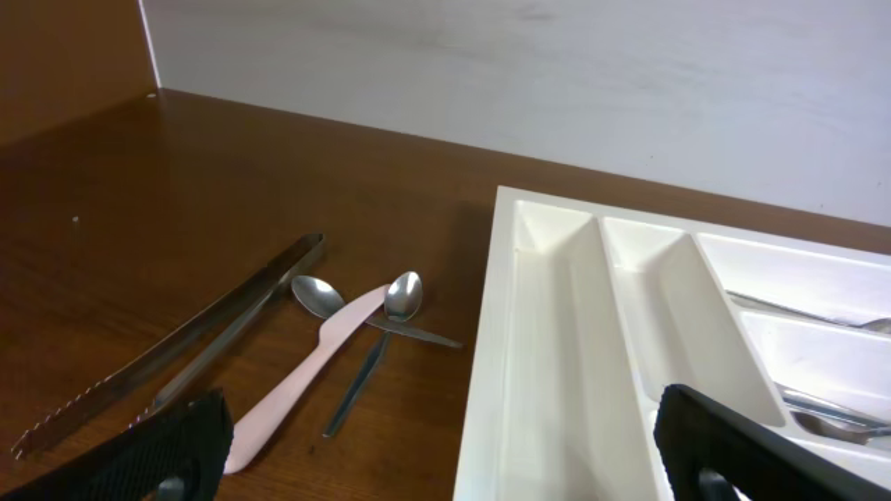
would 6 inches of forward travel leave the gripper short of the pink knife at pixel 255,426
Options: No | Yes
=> No
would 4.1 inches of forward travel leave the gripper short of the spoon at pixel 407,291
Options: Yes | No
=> Yes
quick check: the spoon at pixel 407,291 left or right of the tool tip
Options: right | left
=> left
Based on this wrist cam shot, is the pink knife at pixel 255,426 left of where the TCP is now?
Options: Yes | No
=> Yes
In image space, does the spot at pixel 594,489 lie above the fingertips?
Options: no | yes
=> no
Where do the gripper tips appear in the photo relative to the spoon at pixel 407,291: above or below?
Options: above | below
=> below
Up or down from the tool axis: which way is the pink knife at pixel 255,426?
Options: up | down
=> down
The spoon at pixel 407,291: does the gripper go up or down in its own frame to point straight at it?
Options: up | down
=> down
